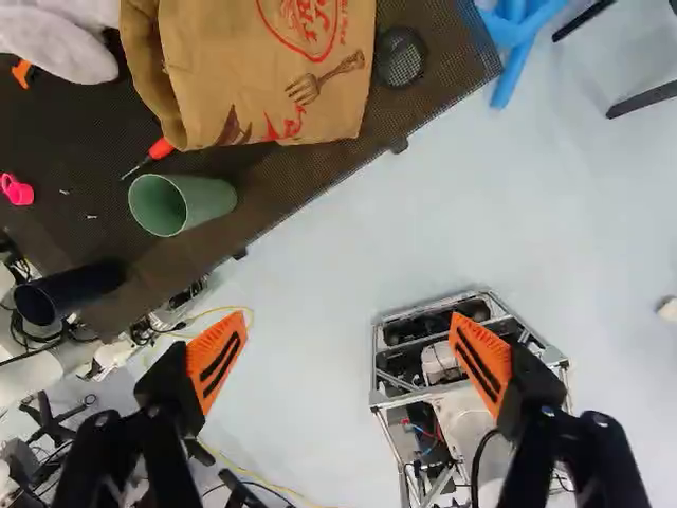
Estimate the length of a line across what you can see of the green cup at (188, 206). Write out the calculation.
True size ≈ 17.0 cm
Opposite edges: (128, 204), (234, 208)
Size in the image = √((234 − 128)² + (208 − 204)²) = 106 px
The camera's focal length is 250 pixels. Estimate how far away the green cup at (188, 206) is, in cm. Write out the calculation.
Distance = focal length × true size / size in the image = 250 × 17.0 / 106 = 40.1 cm
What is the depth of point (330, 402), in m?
1.459
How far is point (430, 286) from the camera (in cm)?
119.3
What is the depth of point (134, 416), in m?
0.104
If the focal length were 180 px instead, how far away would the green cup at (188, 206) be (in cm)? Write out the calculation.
Distance = focal length × true size / size in the image = 180 × 17.0 / 106 = 28.9 cm
